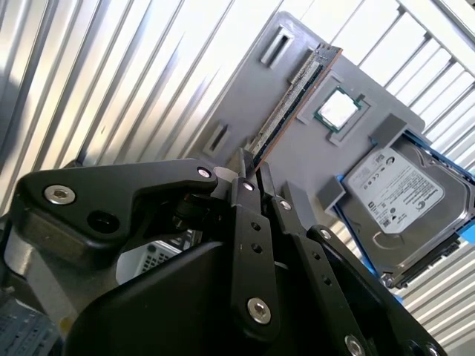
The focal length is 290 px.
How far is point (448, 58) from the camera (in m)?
0.300
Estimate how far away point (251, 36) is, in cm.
29.1
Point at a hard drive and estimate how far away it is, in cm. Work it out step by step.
Position in the image: (406, 207)
Edges: (357, 240), (457, 166)
Span in pixels = √((457 − 357)² + (240 − 166)²) = 124 px
Physical span ≈ 10.5 cm
Depth = focal length × physical span / span in pixels = 290 × 10.5 / 124 = 24.6 cm
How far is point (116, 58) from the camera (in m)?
0.303
